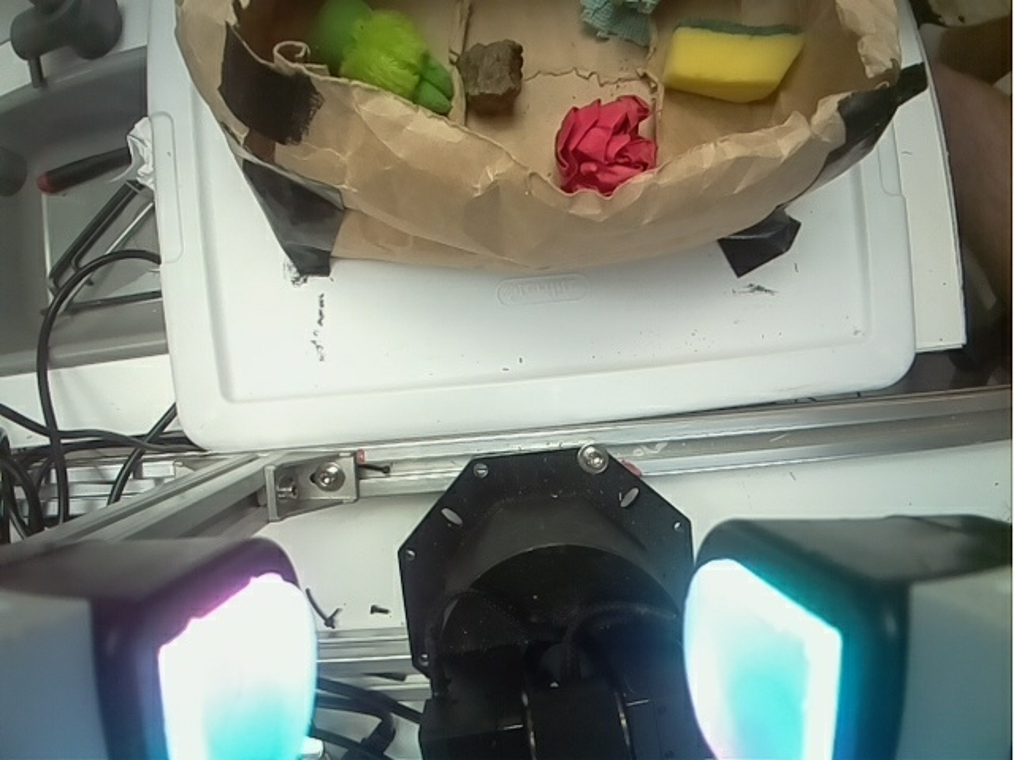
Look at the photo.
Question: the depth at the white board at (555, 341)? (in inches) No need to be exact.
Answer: About 11 in from the camera.

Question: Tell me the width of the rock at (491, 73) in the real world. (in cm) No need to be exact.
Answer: Looks like 3 cm.

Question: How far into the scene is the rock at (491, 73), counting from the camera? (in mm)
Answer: About 252 mm.

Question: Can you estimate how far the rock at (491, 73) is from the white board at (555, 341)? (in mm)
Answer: Just about 140 mm.

